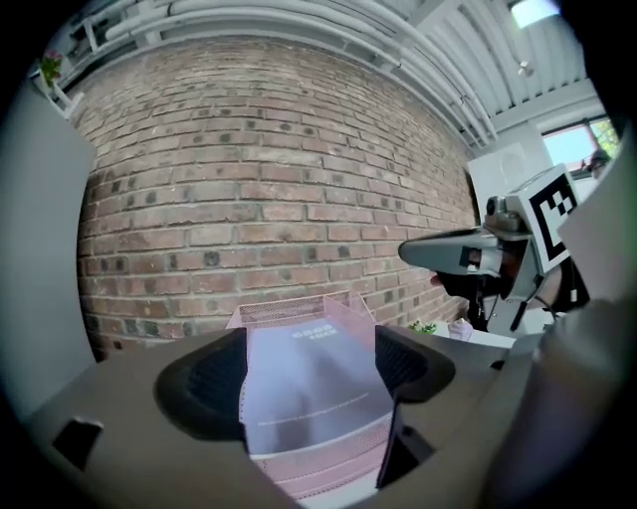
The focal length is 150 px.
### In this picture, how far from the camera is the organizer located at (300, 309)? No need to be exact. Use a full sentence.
In this image, the depth of the organizer located at (300, 309) is roughly 0.39 meters.

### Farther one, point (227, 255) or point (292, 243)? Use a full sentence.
Between point (227, 255) and point (292, 243), the greater distance from the camera belongs to point (292, 243).

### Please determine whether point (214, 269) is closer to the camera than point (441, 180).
Yes.

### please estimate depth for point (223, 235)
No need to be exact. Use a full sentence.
The distance between the lens and point (223, 235) is 0.33 meters.

